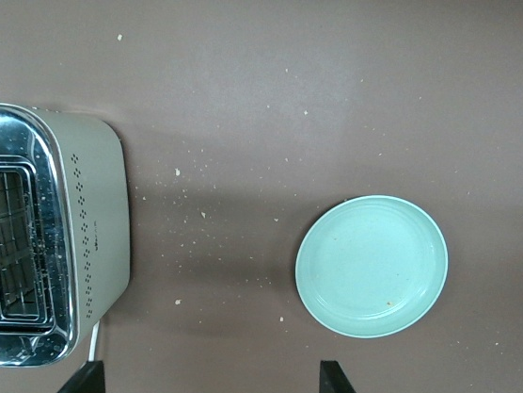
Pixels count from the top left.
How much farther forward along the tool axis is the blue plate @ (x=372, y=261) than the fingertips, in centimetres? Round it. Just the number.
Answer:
33
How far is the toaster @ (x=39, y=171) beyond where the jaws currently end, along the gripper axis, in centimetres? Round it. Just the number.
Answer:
15
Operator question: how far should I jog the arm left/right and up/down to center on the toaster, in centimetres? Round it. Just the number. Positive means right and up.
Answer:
(-15, 10)
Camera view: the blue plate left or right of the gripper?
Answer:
right
